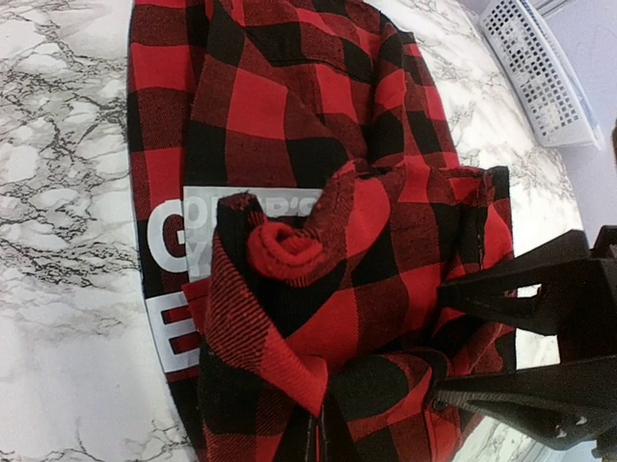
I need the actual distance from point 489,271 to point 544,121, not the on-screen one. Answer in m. 0.468 m
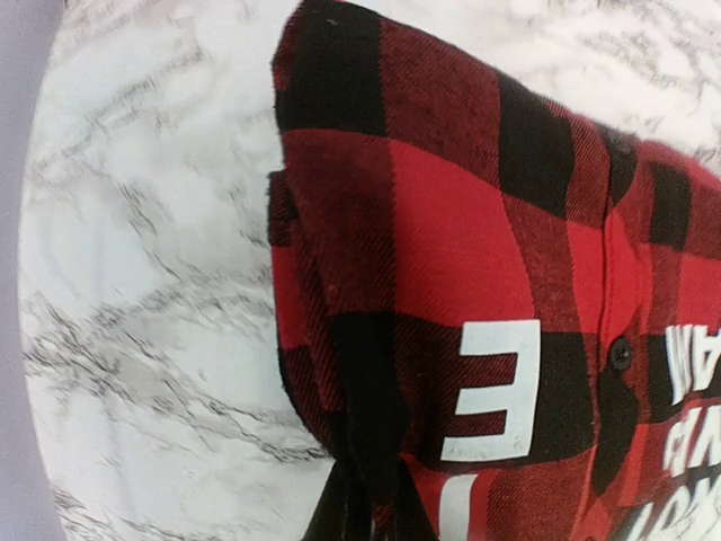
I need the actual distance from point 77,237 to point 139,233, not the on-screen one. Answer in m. 0.060 m
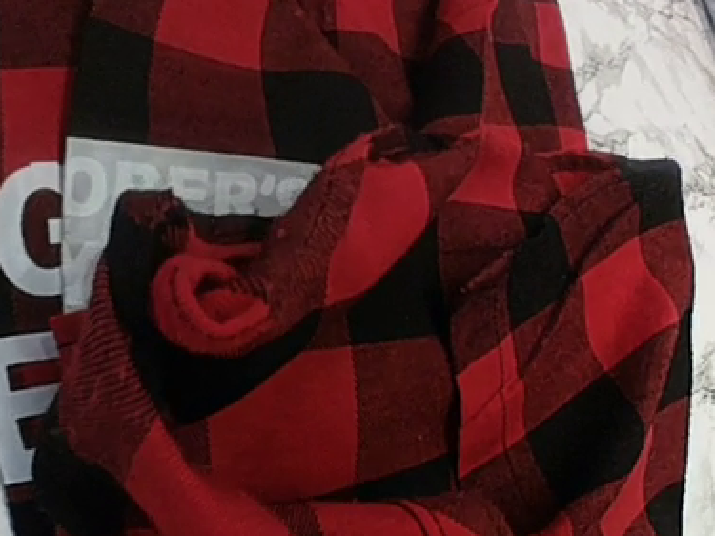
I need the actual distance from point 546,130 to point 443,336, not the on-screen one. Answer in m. 0.147 m
